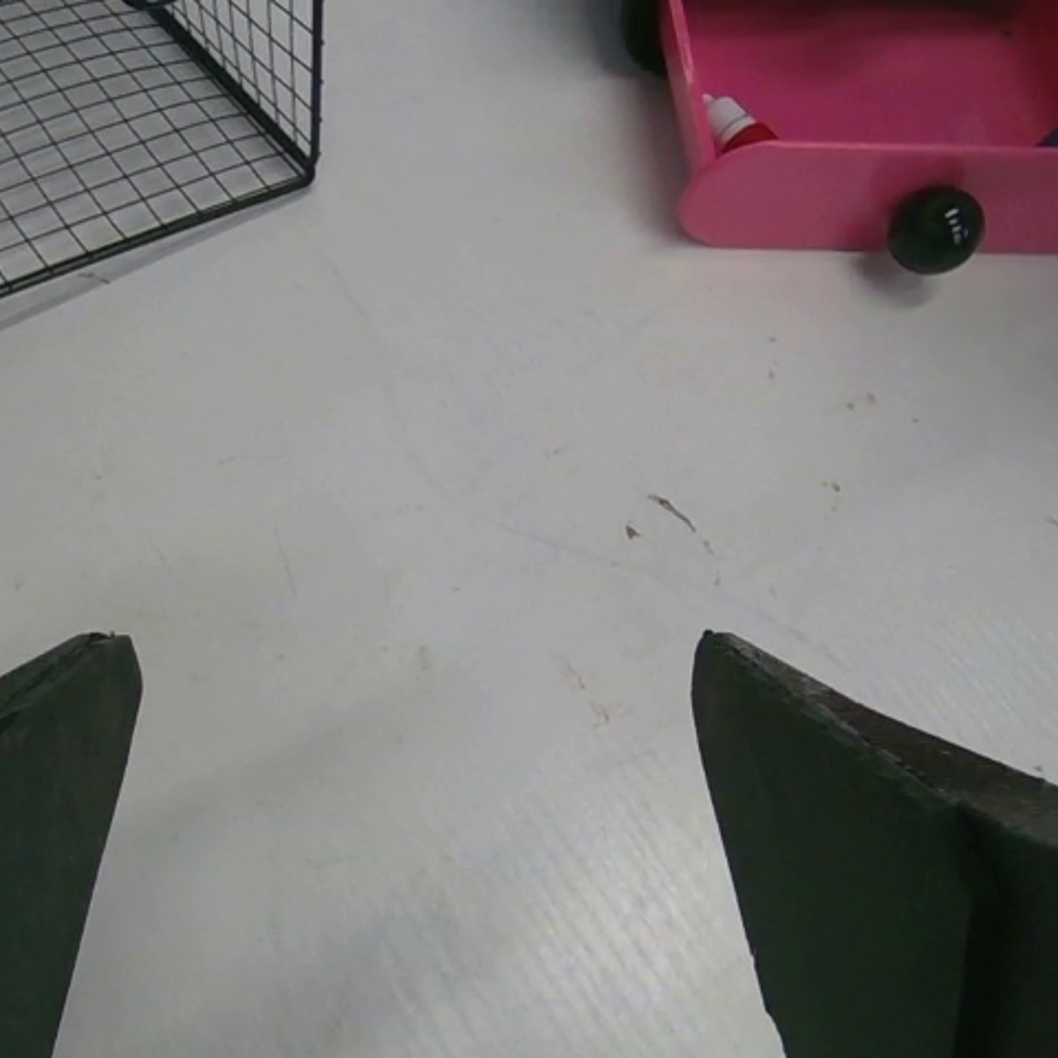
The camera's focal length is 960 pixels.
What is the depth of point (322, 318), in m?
0.335
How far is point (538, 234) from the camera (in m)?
0.359
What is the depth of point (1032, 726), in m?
0.274
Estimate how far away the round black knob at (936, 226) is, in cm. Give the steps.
True size ≈ 2.9 cm
Opposite edges: (936, 188), (936, 274)
Size in pixels = 274 - 188 = 86 px
Depth = focal length · true size / size in pixels = 960 · 2.9 / 86 = 32.4 cm
